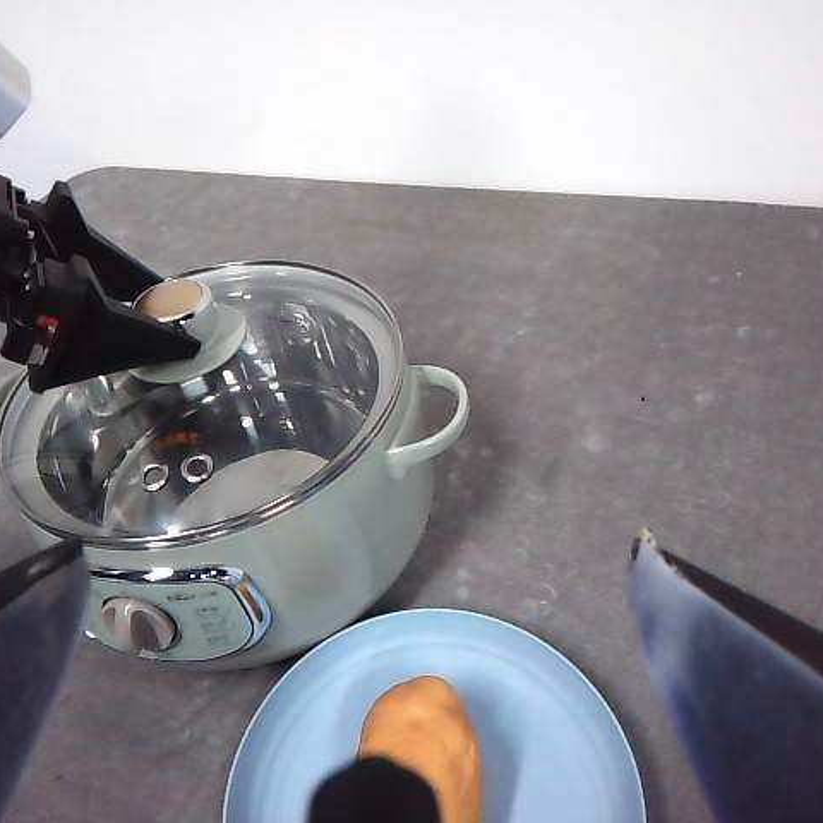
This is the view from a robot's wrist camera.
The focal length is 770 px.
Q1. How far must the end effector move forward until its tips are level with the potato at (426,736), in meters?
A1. About 0.161 meters

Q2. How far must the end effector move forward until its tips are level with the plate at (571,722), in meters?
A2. About 0.199 meters

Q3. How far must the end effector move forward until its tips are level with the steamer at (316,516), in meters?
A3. About 0.225 meters

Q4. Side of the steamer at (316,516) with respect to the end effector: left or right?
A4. Left

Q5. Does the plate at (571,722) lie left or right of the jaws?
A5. Right

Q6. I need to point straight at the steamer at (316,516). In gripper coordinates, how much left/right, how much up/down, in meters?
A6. 0.022 meters left, 0.118 meters down

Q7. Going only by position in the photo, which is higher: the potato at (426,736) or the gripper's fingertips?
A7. The gripper's fingertips

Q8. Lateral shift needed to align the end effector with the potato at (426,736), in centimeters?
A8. 3.0 centimeters right

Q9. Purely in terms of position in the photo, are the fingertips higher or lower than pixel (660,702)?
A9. Higher

